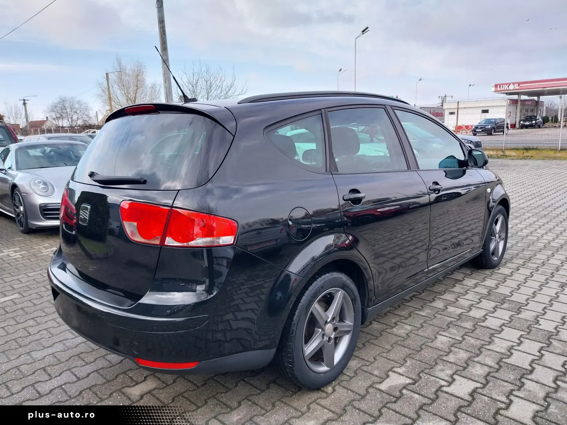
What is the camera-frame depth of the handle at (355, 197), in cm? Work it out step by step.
Edges: (342, 198), (365, 195)
Real size parallel to the image plane ≈ 12.3 cm
Size in the image = √((365 − 342)² + (198 − 195)²) = 23 px
Focal length ≈ 430 px
Depth = focal length × real size ÷ size in the image = 430 × 12.3 ÷ 23 = 230.0 cm
